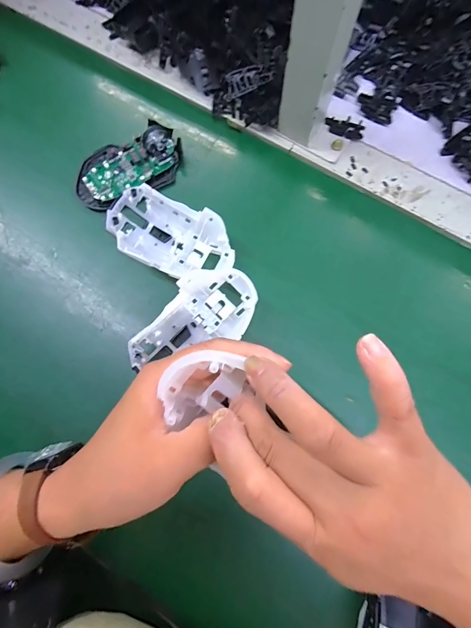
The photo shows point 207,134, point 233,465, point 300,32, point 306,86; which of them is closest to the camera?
point 233,465

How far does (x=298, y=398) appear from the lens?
129 millimetres

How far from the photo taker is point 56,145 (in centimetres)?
33.5

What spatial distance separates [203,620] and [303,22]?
18.23 inches

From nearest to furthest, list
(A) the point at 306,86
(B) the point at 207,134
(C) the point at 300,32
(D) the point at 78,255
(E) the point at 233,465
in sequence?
(E) the point at 233,465 < (C) the point at 300,32 < (A) the point at 306,86 < (D) the point at 78,255 < (B) the point at 207,134

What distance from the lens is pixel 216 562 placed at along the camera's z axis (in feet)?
0.901

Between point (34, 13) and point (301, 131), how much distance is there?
0.381m

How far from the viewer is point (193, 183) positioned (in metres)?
0.341

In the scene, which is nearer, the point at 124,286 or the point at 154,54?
the point at 124,286

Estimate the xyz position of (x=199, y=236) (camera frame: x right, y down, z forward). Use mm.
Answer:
(-35, -76, 307)

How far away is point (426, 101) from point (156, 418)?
41.3 centimetres

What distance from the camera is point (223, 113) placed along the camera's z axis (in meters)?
0.346

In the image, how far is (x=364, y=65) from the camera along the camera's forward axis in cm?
35.7

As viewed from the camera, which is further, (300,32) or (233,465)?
(300,32)

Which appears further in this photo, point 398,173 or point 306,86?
point 398,173

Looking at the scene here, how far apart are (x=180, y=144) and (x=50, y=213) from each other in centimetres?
15.0

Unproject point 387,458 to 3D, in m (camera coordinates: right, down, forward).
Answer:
(0.061, 0.058, 0.132)

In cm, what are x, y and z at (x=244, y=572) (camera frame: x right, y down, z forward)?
(0.7, 21.4, 27.2)

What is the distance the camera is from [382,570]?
13.4 cm

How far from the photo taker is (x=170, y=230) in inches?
12.07

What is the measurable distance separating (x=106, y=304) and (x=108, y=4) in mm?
382

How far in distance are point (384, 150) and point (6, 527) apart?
0.446m

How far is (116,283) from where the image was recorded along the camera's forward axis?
30.0 cm
